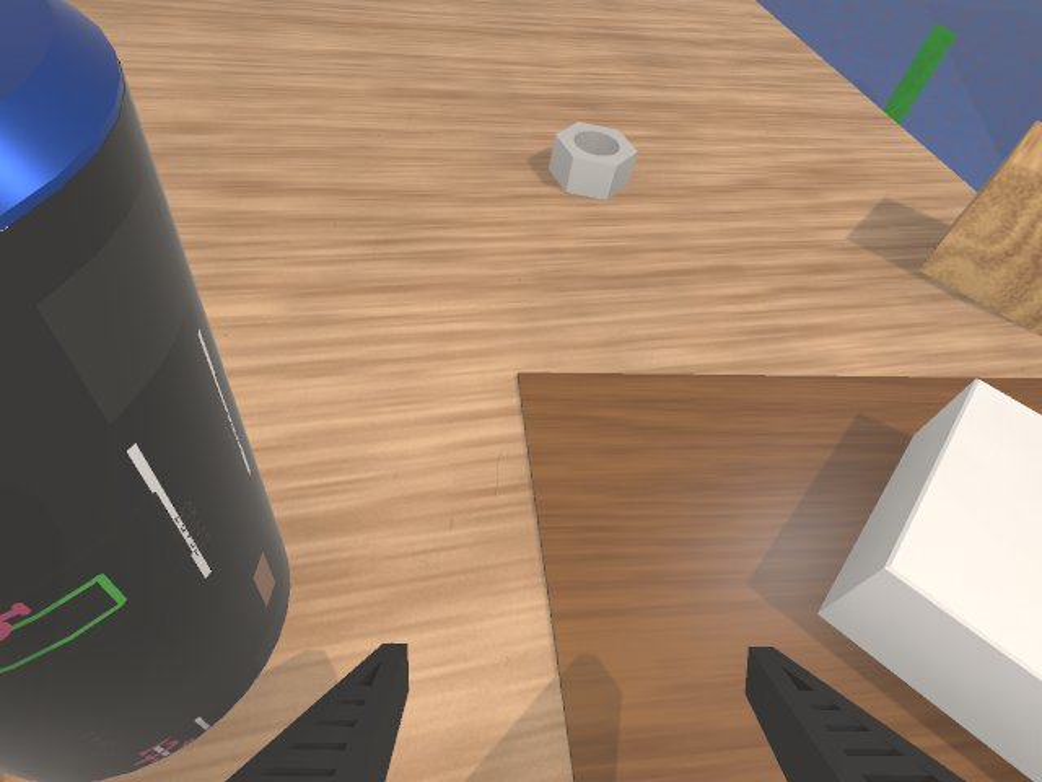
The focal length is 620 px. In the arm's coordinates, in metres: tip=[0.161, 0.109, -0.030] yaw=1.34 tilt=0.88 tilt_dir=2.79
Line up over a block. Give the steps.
Block: pixel (1000, 240)
Spot straight below the gripper: (547, 708)
Gap right in the picture: about 0.184 m
Gap up in the picture: about 0.173 m
Picture right, in the arm's axes = (cos(yaw), sin(yaw)) = (cos(1.34), sin(1.34)) = (0.229, 0.973)
Picture up, in the arm's axes = (-sin(yaw), cos(yaw)) = (-0.973, 0.229)
Move = gap right * picture right + gap up * picture up = 0.184 * (0.229, 0.973) + 0.173 * (-0.973, 0.229) = (-0.126, 0.219) m
New position = tip + move = (0.161, 0.109) + (-0.126, 0.219) = (0.035, 0.328) m
Length of the move = sqrt((-0.126)^2 + 0.219^2) = 0.253 m
Lined up to begin with (within 0.02 m)? 0.253 >= 0.02, so no
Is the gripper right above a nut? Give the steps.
Nut: pixel (588, 168)
Spot straight below the gripper: (547, 708)
Gap right in the picture: about 0.020 m
Gap up in the picture: about 0.207 m
Picture right, in the arm's axes = (cos(yaw), sin(yaw)) = (cos(1.34), sin(1.34)) = (0.229, 0.973)
Picture up, in the arm's axes = (-sin(yaw), cos(yaw)) = (-0.973, 0.229)
Move = gap right * picture right + gap up * picture up = 0.020 * (0.229, 0.973) + 0.207 * (-0.973, 0.229) = (-0.197, 0.067) m
New position = tip + move = (0.161, 0.109) + (-0.197, 0.067) = (-0.036, 0.176) m
Length of the move = sqrt((-0.197)^2 + 0.067^2) = 0.208 m
Lined up (within 0.02 m)? 0.208 >= 0.02, so no
